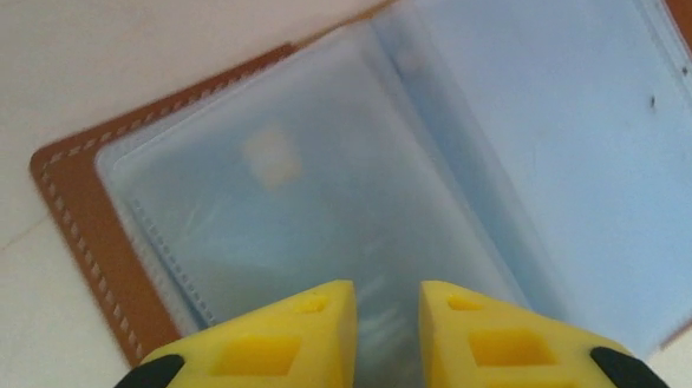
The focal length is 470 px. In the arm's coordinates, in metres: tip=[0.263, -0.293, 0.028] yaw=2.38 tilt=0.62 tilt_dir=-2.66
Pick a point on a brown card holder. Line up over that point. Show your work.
Brown card holder: pixel (64, 172)
Going straight down, the gripper lands at: (378, 296)
Gap right in the image ~ -0.064 m
Gap up in the image ~ 0.027 m
Image right, in the arm's axes = (cos(yaw), sin(yaw)) = (cos(2.38), sin(2.38)) = (-0.724, 0.690)
Image up, in the arm's axes = (-sin(yaw), cos(yaw)) = (-0.690, -0.724)
Move = gap right * image right + gap up * image up = -0.064 * (-0.724, 0.690) + 0.027 * (-0.690, -0.724) = (0.028, -0.064) m
New position = tip + move = (0.263, -0.293) + (0.028, -0.064) = (0.291, -0.357) m
Length of the move = sqrt(0.028**2 + (-0.064)**2) = 0.070 m
Lined up before the move (within 0.02 m)? 0.070 >= 0.02, so no
